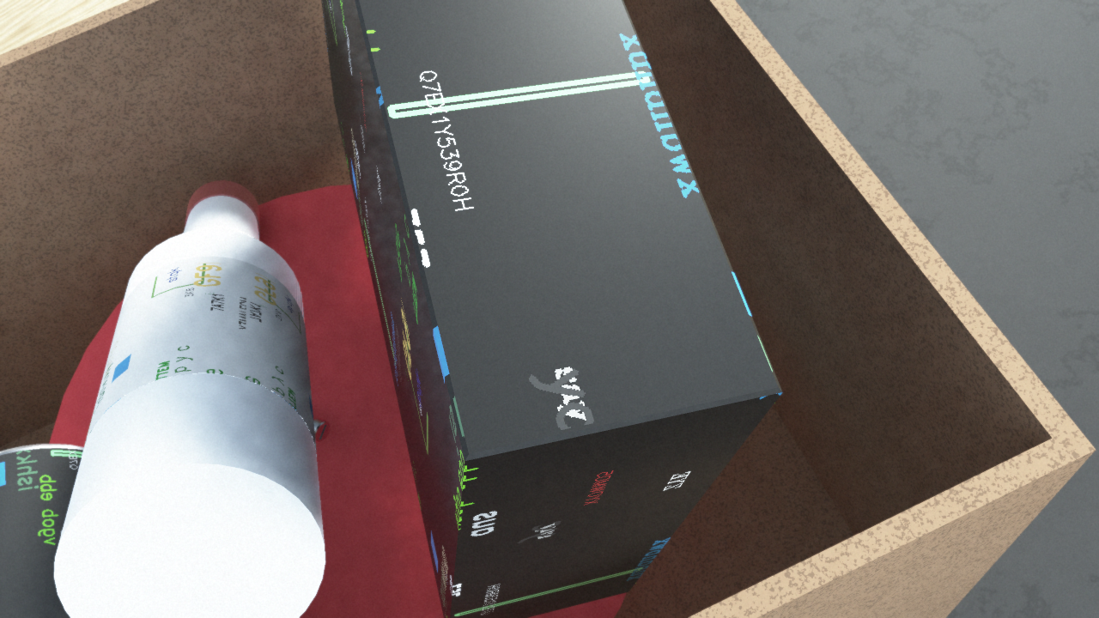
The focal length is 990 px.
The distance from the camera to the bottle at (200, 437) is 22.8 cm.
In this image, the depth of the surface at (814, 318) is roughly 36.8 cm.
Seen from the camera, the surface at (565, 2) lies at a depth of 21.4 cm.
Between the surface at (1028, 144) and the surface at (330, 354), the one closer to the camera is the surface at (330, 354).
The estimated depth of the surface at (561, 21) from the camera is 21.1 cm.
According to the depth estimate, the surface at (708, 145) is 39.9 cm from the camera.
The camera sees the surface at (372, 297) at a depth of 44.1 cm.
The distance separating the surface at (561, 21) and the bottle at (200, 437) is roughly 12.5 cm.
